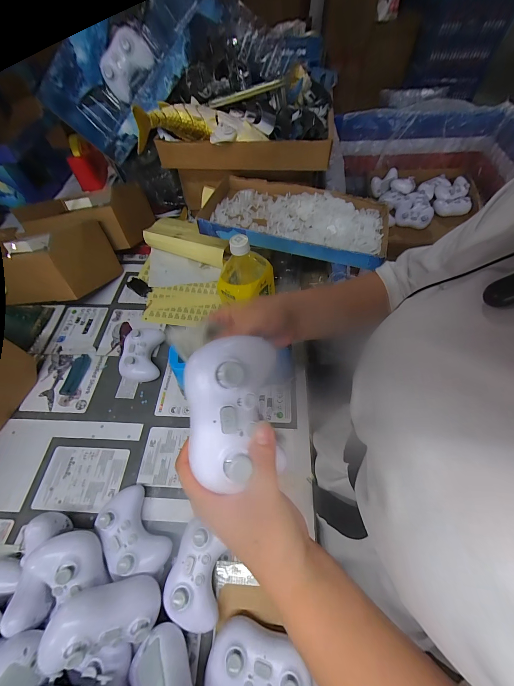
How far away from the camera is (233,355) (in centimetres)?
18.3

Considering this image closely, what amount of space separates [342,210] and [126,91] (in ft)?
1.730

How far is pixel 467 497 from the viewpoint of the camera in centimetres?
12.3

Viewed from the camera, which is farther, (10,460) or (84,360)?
(84,360)

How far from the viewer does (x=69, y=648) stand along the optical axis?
0.249 metres

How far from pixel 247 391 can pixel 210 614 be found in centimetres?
31.6

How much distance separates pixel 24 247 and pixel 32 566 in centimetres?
57.1

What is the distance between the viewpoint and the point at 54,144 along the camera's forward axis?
86.8 cm

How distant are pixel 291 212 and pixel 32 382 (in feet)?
2.090

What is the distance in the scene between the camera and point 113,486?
40.4cm

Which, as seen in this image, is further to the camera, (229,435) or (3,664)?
(3,664)

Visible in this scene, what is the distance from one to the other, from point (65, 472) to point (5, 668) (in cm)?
21.3

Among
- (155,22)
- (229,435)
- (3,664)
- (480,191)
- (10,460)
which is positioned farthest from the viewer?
(480,191)

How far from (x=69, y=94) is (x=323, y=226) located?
0.709 meters

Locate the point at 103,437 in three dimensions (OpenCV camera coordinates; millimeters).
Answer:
(-266, 163, 445)

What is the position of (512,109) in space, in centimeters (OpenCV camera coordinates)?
(82.7, -75.6, 83.2)

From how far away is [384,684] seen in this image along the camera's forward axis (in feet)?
0.472

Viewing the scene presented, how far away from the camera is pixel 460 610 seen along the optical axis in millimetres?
112

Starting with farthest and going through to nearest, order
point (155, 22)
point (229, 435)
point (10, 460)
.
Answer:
1. point (155, 22)
2. point (10, 460)
3. point (229, 435)

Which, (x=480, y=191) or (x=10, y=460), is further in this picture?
(x=480, y=191)

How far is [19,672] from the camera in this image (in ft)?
0.828

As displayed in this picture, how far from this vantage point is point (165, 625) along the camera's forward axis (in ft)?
0.964

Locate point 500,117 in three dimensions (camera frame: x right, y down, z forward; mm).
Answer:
(832, -768, 877)
